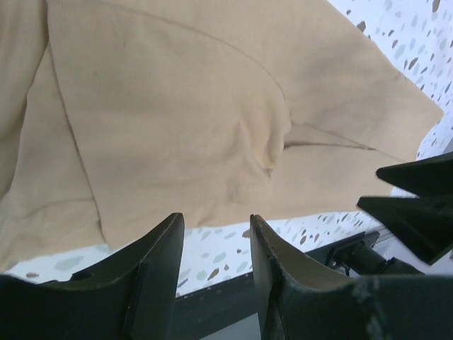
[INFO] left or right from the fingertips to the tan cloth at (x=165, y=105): Left.
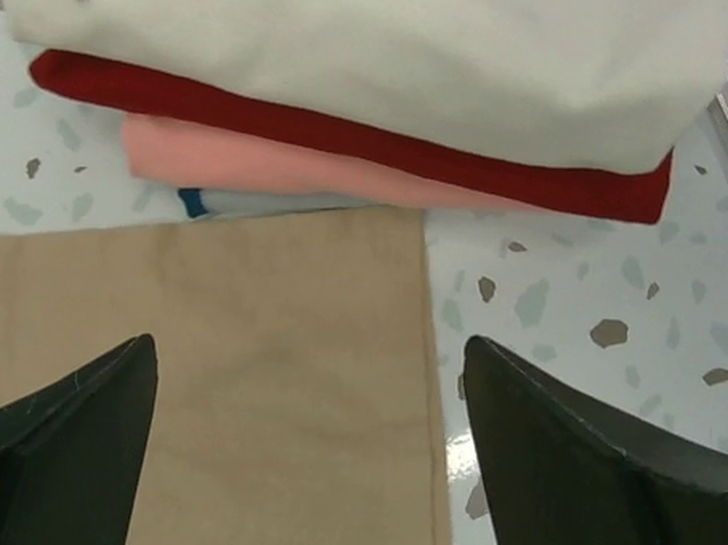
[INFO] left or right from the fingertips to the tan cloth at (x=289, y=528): Left.
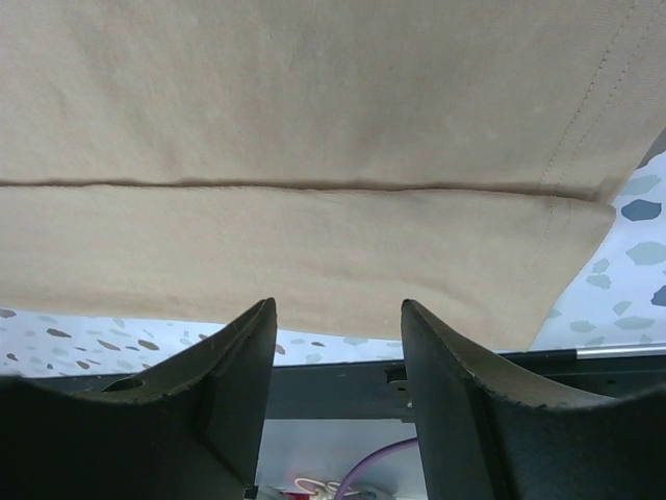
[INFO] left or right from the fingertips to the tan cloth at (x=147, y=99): Left.
